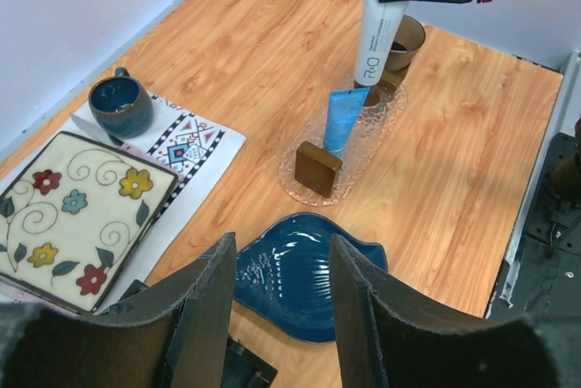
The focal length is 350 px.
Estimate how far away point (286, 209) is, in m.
0.503
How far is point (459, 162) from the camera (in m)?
0.540
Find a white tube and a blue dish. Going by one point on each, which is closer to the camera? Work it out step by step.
White tube: at (374, 55), depth ≈ 37.0 cm
Blue dish: at (282, 269), depth ≈ 44.4 cm
Depths: 37.0 < 44.4
Closer: white tube
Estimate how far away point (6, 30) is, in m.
0.490
